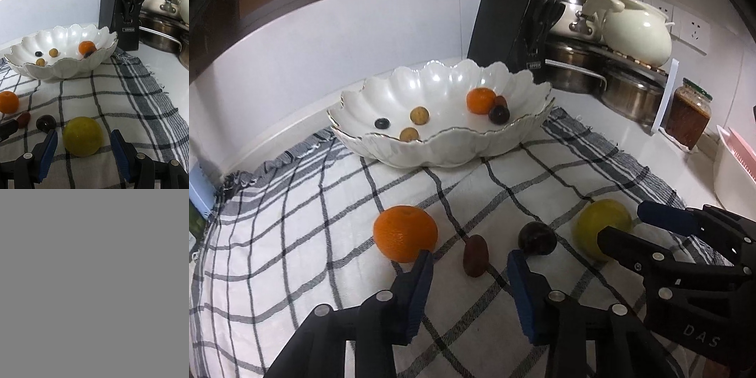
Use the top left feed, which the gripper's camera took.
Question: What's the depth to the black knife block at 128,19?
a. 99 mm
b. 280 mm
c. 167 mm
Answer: b

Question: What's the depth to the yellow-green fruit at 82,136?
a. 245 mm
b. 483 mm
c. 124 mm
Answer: c

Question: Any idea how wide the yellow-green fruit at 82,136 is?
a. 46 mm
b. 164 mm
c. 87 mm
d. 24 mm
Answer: a

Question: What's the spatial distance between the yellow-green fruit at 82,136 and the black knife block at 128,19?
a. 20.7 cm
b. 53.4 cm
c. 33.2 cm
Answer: c

